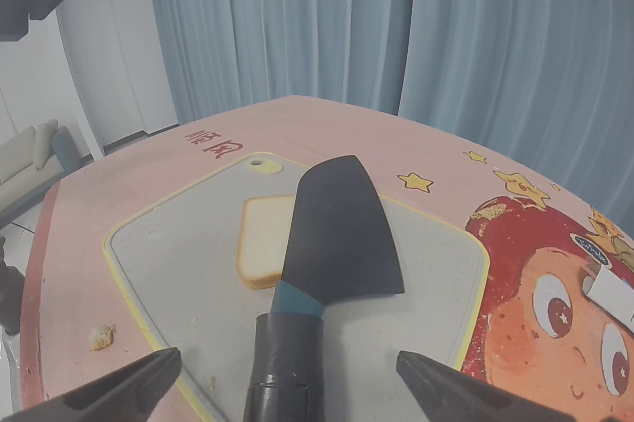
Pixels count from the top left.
[request] What's the actual width across the bread near (265,228)?
[reply] Approx. 3.3 cm
[request] Give me the depth of the bread near (265,228).
[reply] Approx. 15.6 cm
